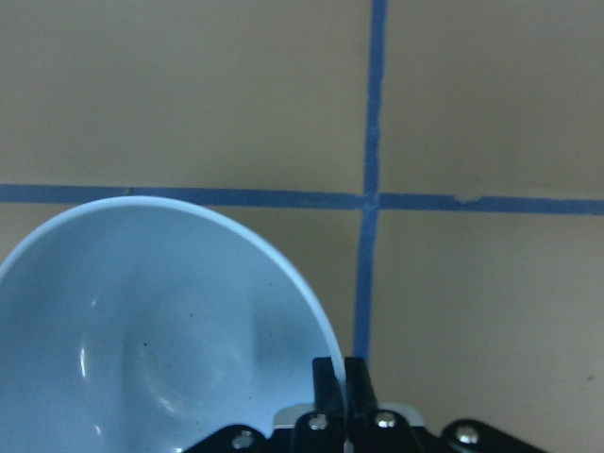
So how far away from us is pixel [455, 248] in this picture?
=> Maybe 0.259 m.
Looking at this photo, what's the depth of pixel [583, 241]?
=> About 0.268 m from the camera.
Any idea how far pixel [408, 189] is from pixel [567, 229]?
=> My estimate is 0.103 m.
